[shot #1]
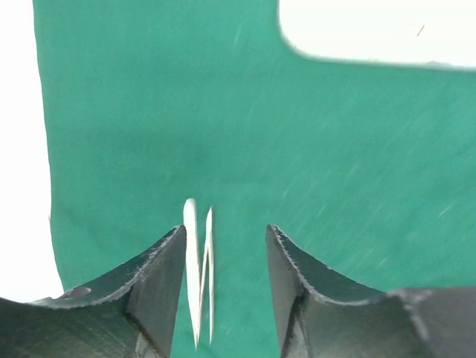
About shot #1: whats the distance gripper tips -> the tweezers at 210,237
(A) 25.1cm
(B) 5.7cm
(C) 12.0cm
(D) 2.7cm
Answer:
(C) 12.0cm
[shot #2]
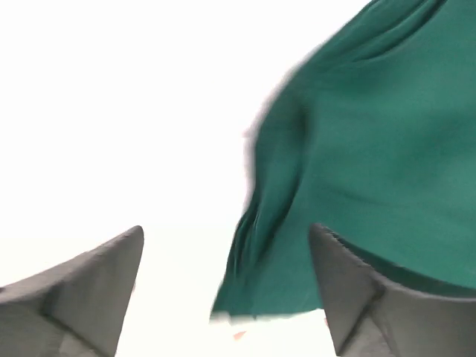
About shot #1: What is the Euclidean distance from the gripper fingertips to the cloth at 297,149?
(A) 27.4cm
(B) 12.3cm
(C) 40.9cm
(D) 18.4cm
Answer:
(B) 12.3cm
